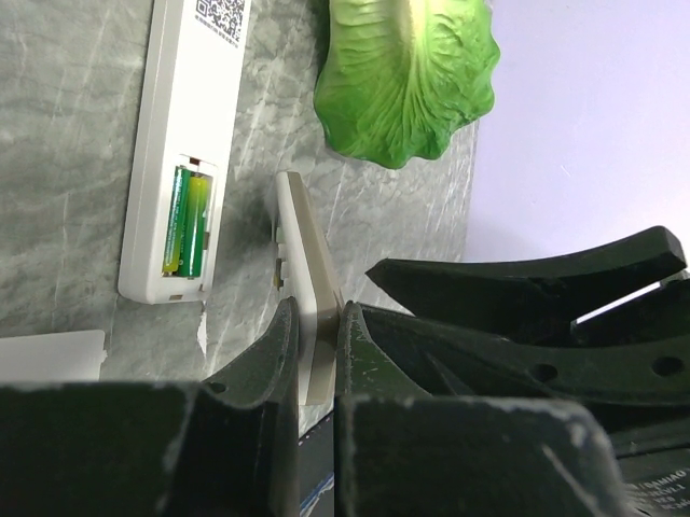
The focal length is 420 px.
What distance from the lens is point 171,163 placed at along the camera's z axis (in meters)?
0.165

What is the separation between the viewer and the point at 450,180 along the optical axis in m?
0.596

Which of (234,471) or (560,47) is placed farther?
(560,47)

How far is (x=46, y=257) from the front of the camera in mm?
149

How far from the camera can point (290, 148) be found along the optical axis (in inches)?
10.36

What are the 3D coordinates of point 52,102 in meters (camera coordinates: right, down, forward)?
(-0.100, -0.054, 0.143)

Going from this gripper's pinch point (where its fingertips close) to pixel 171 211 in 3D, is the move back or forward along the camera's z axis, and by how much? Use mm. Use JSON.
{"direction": "forward", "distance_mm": 20}

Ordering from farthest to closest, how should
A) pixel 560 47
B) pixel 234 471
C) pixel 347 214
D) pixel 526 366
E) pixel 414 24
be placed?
pixel 560 47, pixel 347 214, pixel 414 24, pixel 526 366, pixel 234 471

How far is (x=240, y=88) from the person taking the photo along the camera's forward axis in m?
0.219

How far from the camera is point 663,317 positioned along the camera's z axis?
14.8cm

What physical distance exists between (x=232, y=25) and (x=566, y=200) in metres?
0.659

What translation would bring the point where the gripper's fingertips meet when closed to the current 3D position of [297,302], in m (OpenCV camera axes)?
(-0.010, -0.004, -0.009)

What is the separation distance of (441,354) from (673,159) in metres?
0.671

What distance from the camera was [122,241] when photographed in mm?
173

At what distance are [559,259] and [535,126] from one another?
0.609 m

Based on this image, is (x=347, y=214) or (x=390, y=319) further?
(x=347, y=214)

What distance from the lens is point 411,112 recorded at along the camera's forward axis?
10.67 inches

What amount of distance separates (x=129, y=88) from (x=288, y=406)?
146mm

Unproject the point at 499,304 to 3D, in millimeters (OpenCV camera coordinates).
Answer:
(69, 19, 186)

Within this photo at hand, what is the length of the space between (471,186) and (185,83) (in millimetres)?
625

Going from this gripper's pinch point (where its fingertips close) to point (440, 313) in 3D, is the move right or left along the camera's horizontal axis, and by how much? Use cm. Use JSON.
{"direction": "right", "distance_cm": 5.2}

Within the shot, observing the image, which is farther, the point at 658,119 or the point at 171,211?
the point at 658,119

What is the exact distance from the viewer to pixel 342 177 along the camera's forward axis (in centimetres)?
32.5

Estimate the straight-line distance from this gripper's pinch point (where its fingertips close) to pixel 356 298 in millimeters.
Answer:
234

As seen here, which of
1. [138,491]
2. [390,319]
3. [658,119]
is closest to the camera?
[138,491]

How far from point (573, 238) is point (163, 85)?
2.293 ft

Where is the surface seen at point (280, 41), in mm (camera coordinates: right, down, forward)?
(-36, -126, 240)
